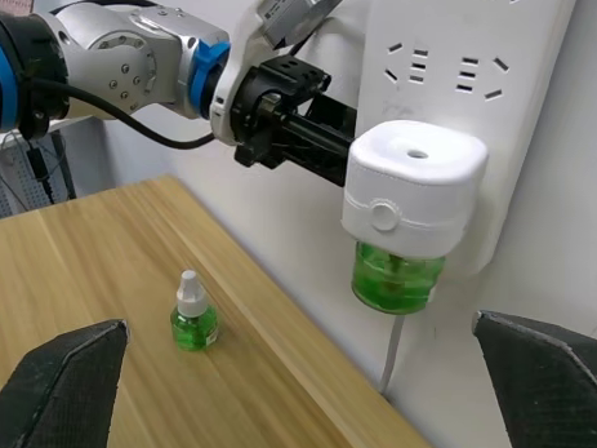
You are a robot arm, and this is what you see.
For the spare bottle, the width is 3.9 centimeters.
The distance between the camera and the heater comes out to 21.5 centimeters.
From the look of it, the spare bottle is 44.6 centimeters from the camera.
